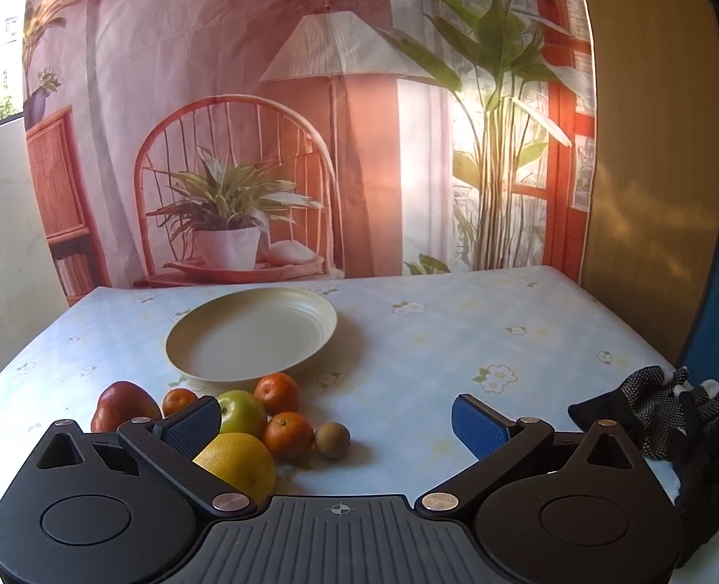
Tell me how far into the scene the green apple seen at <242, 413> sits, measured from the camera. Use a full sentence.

The depth at the green apple seen at <242, 413> is 24.0 cm.

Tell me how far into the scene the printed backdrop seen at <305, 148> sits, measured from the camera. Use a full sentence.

The depth at the printed backdrop seen at <305, 148> is 56.0 cm.

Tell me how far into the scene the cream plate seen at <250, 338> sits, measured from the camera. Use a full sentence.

The depth at the cream plate seen at <250, 338> is 39.2 cm.

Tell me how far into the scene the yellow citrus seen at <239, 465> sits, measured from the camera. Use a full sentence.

The depth at the yellow citrus seen at <239, 465> is 18.8 cm.

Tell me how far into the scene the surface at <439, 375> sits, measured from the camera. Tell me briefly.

The depth at the surface at <439, 375> is 32.9 cm.

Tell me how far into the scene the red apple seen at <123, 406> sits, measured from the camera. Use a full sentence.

The depth at the red apple seen at <123, 406> is 21.4 cm.

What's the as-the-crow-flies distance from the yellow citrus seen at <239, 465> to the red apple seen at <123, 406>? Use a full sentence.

The distance of the yellow citrus seen at <239, 465> from the red apple seen at <123, 406> is about 11.0 cm.

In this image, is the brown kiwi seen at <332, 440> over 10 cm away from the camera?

yes

